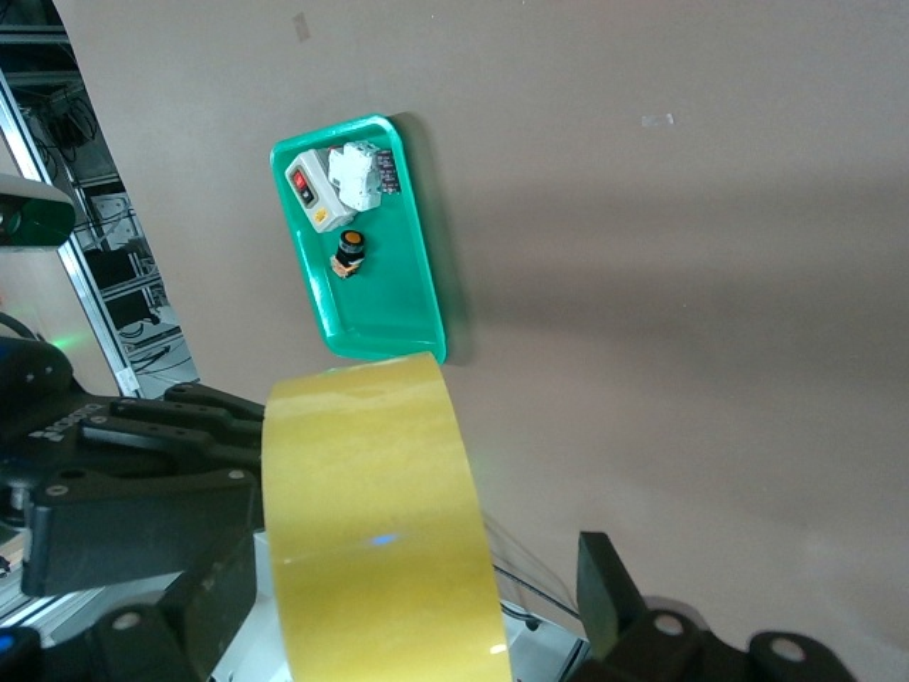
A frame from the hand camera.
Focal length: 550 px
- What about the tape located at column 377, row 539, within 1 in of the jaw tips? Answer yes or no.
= No
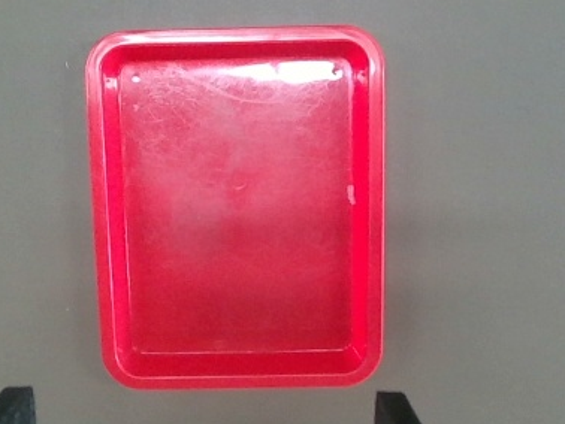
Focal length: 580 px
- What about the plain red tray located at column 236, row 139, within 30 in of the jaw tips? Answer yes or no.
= Yes
